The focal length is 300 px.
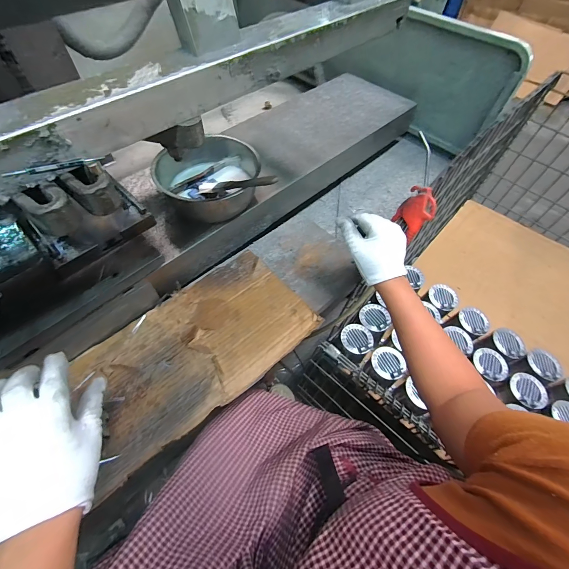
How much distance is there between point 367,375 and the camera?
0.768 meters

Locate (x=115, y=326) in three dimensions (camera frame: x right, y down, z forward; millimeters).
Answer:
(-275, 69, 494)

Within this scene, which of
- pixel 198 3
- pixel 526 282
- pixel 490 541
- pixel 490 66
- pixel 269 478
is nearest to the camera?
pixel 490 541

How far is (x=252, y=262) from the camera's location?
1.907 feet

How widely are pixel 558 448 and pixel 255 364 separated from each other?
353mm

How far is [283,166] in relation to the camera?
0.672 meters

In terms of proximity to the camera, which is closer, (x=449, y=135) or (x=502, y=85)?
(x=502, y=85)

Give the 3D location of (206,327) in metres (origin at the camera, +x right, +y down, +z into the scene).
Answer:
(-0.131, 0.071, 0.507)

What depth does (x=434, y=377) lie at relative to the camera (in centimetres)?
41.2

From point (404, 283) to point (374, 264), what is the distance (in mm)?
58

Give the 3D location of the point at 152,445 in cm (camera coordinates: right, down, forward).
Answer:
(-17.9, 21.8, 41.1)

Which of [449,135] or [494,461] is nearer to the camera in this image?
[494,461]

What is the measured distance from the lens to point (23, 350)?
398 mm

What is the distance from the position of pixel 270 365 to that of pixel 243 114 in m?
0.868

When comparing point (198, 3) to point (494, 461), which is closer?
point (494, 461)

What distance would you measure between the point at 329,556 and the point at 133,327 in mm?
410

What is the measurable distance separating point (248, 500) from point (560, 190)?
1.338m

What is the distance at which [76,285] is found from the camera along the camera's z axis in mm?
430

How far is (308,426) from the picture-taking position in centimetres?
56.6

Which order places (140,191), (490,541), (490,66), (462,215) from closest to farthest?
(490,541)
(140,191)
(490,66)
(462,215)

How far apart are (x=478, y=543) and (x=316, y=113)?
2.758 ft

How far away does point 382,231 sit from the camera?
46.2 cm

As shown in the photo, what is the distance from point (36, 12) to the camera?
1.371 ft
